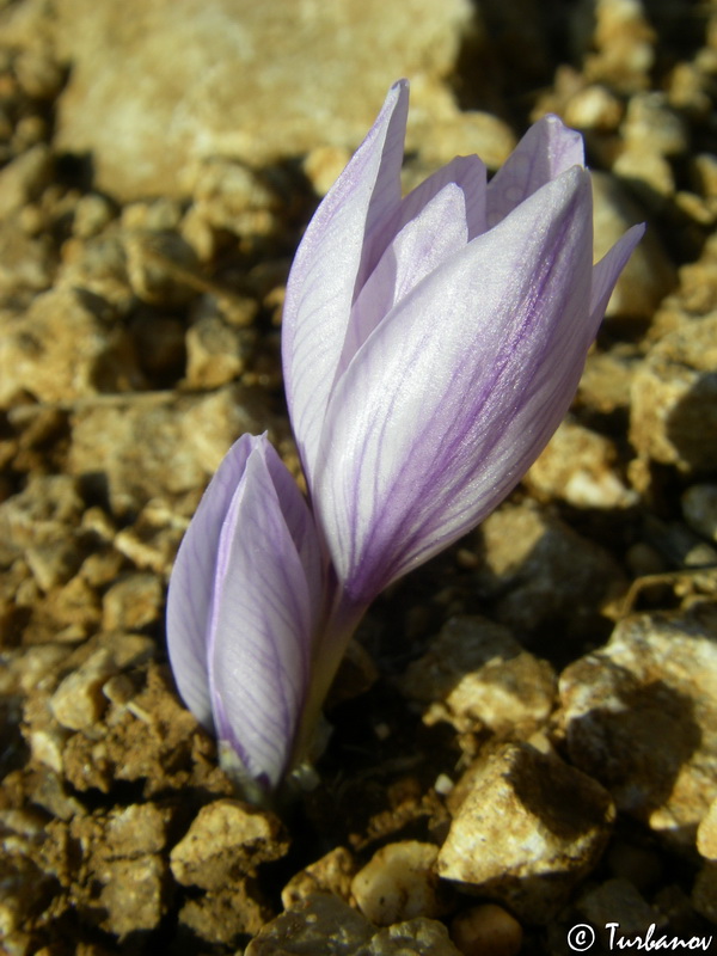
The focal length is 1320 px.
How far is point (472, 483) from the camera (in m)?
0.112
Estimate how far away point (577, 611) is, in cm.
14.9
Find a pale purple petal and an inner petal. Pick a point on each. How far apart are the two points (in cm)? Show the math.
Pale purple petal: pixel (458, 391), depth ≈ 10.5 cm
Inner petal: pixel (409, 264), depth ≈ 11.3 cm
Offset in the image plane ≈ 1.2 cm
Depth offset = 11.3 − 10.5 = 0.8 cm
Straight-line distance = √(offset in the image plane² + depth offset²) = √(1.2² + 0.8²) = 1.4 cm
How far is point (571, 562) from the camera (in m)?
0.150
